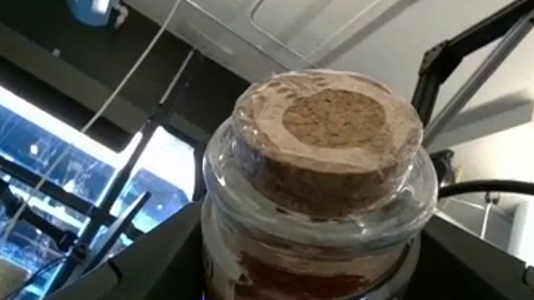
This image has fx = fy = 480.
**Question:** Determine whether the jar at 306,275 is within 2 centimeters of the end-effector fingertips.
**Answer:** no

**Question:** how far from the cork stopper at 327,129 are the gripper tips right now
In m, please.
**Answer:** 0.038

